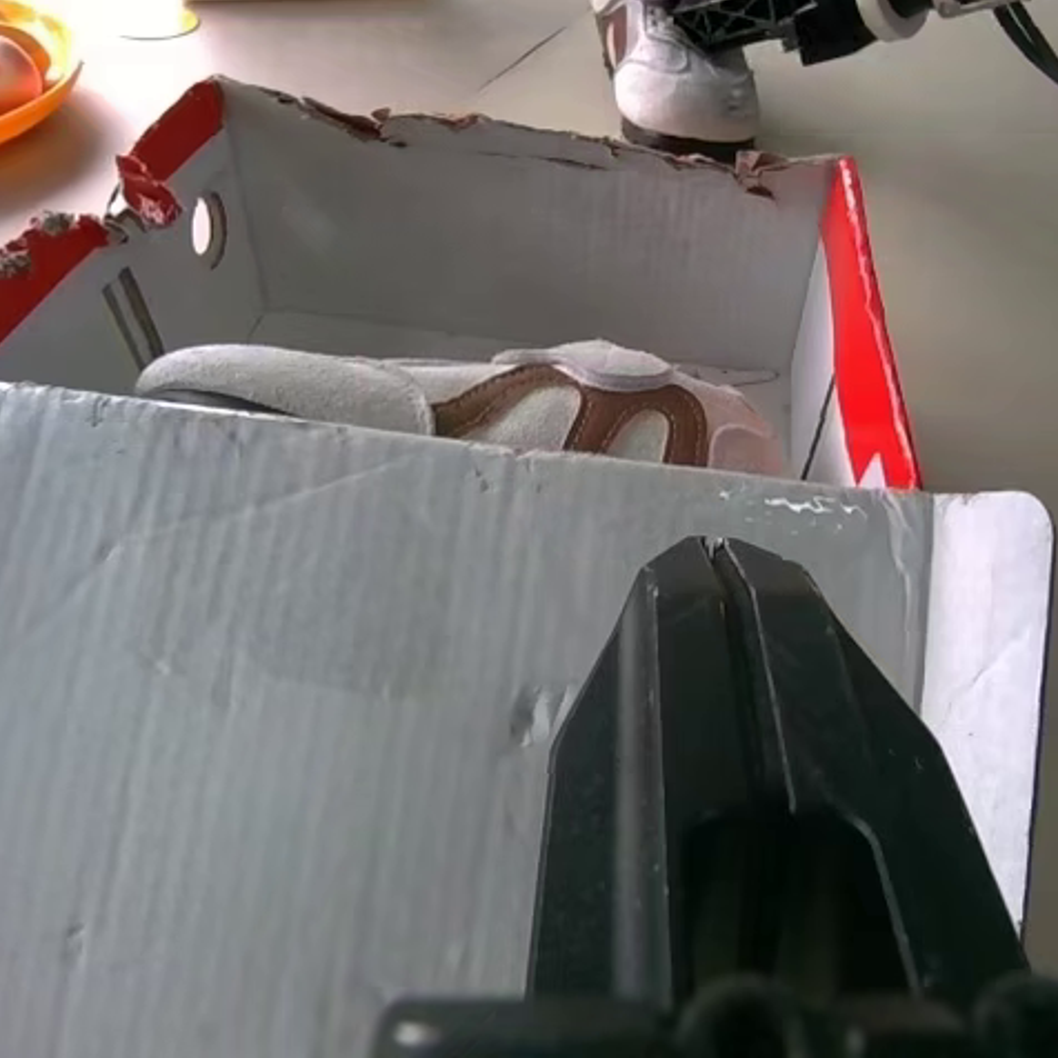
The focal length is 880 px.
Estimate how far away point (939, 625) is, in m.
0.122
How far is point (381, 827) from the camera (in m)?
0.108
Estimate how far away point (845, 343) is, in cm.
22.1
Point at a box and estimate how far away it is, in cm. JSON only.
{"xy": [287, 223], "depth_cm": 27.0}
